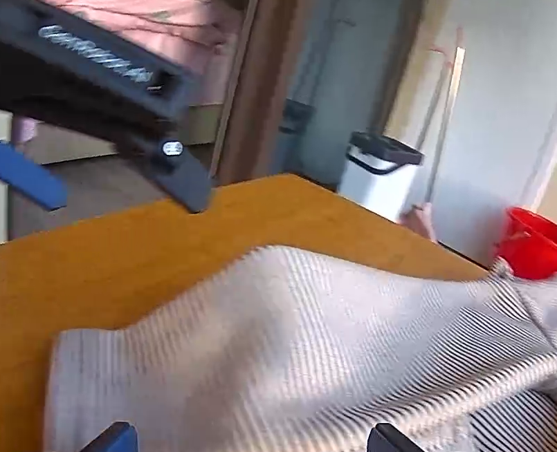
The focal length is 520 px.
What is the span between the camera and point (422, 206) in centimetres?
189.6

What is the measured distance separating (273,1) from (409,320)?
3.956ft

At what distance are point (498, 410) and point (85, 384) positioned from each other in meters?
0.209

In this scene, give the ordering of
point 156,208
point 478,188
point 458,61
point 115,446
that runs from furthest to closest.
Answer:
point 478,188, point 458,61, point 156,208, point 115,446

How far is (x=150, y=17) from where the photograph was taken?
5.113ft

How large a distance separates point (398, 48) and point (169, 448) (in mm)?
2047

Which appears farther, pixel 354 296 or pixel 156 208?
pixel 156 208

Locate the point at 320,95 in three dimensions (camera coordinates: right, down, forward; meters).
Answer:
(0.169, -0.534, 2.055)

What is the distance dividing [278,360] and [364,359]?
5.2 cm

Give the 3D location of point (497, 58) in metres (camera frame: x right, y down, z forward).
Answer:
(0.841, -0.676, 1.817)

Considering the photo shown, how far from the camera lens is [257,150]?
1.454m

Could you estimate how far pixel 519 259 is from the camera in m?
1.627

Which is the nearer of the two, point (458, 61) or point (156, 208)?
point (156, 208)

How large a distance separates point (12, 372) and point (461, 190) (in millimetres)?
1985

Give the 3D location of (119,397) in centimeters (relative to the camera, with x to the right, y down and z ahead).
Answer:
(-6.6, 7.0, 19.9)

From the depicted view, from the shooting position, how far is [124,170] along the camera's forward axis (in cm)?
183.1

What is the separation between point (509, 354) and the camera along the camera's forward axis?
0.925 ft

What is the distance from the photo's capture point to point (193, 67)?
1887 millimetres

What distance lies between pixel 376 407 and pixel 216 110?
2.009m

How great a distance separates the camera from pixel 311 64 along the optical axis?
2.016 m

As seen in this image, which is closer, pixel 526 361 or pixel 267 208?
pixel 526 361

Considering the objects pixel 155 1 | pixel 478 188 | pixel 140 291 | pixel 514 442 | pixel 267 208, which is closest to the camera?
pixel 514 442

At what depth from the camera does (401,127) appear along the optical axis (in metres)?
2.092
